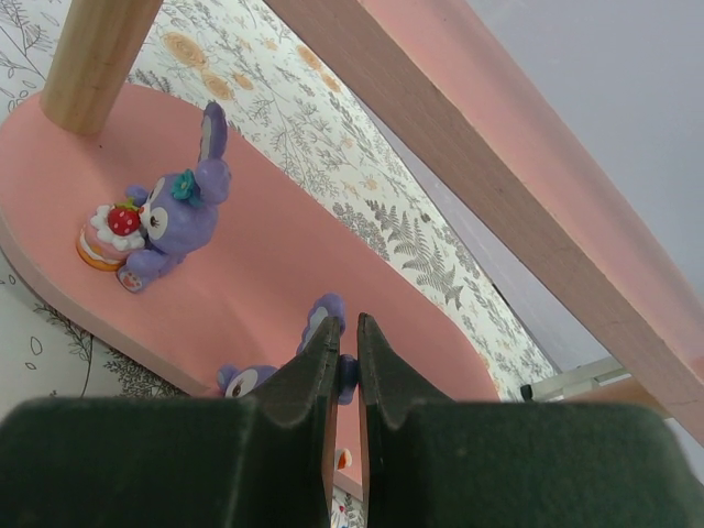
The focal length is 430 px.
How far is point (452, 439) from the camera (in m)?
0.03
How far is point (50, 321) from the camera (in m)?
0.20
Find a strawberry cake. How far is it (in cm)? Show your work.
Pixel: (111, 233)
Edges: (84, 259), (138, 212)
Size in pixels = sqrt((138 - 84)^2 + (259 - 212)^2) = 72 px
Physical size: about 3.2 cm
Distance = focal length * physical size / size in pixels = 430 * 3.2 / 72 = 19.1 cm
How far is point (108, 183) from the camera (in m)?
0.22
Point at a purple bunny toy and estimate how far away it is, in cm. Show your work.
Pixel: (179, 209)
Edges: (157, 182), (212, 234)
Size in pixels = sqrt((212 - 157)^2 + (234 - 182)^2) = 76 px
Physical size: about 3.1 cm
Distance = focal length * physical size / size in pixels = 430 * 3.1 / 76 = 17.5 cm
